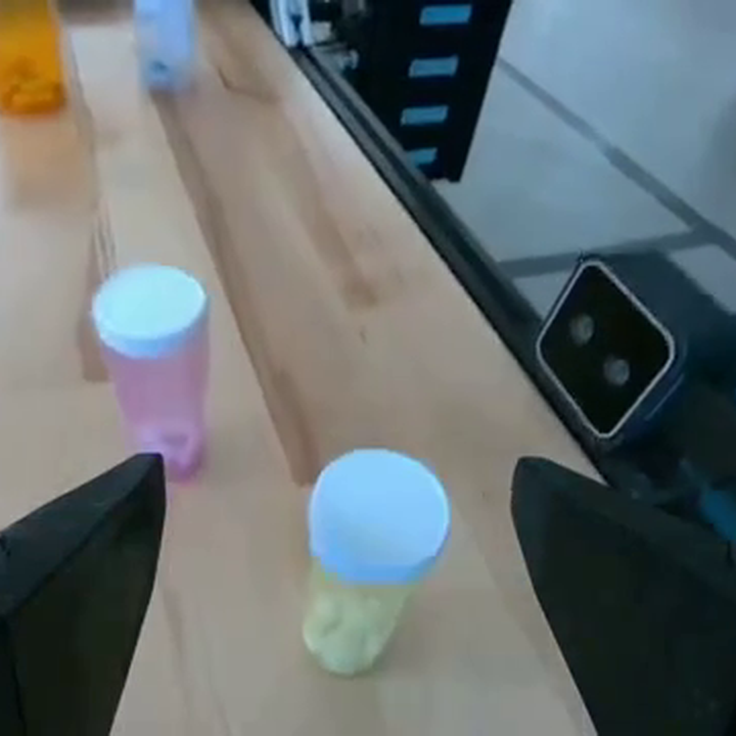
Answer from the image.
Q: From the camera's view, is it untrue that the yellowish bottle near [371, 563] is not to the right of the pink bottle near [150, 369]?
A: yes
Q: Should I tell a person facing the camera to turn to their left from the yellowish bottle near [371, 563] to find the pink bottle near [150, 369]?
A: no
